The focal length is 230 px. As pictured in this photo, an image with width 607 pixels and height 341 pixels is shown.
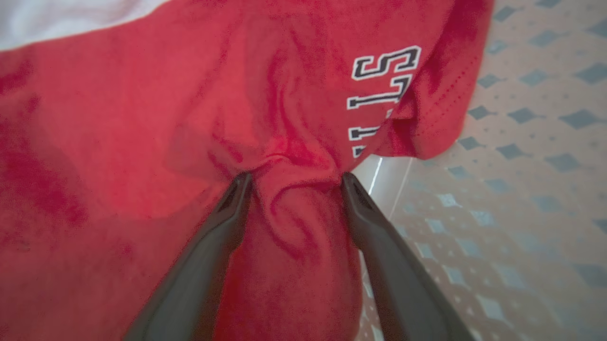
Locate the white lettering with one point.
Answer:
(382, 65)

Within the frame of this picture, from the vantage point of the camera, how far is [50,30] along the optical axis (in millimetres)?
91

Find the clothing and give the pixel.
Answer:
(142, 142)

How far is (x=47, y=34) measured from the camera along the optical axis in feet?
0.299
